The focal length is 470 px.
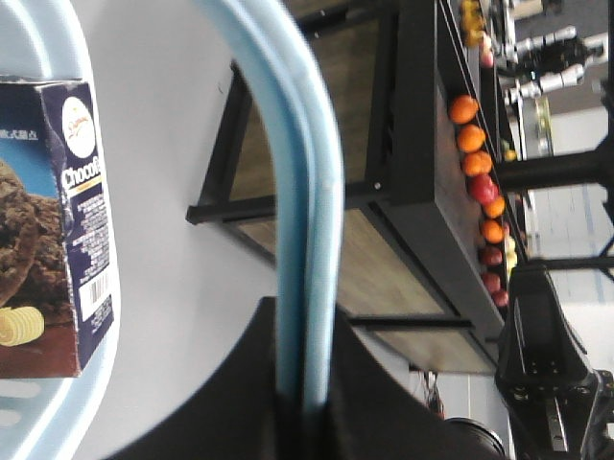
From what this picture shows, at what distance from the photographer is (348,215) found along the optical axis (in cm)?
126.5

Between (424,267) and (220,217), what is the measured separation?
2.068ft

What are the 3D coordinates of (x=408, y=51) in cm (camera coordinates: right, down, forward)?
(30.3, -42.7, 128.3)

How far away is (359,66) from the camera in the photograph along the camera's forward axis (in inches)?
55.59

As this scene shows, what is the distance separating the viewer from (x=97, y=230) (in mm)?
208

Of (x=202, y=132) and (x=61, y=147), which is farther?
(x=202, y=132)

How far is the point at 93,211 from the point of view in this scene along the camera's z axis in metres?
0.204

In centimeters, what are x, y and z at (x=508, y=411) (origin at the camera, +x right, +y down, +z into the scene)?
(14.4, 13.7, 32.2)

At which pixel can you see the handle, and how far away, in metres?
(312, 192), 0.082 metres

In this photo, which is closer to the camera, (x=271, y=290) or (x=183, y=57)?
(x=183, y=57)

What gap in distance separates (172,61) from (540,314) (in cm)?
136.5

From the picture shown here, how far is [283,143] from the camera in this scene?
82 millimetres

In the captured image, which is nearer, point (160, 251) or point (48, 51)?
point (48, 51)

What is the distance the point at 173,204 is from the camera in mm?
1378

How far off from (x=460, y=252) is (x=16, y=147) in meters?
1.213

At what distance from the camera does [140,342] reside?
1222 mm

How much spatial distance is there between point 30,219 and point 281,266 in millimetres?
135

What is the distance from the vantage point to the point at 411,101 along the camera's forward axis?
1.197m
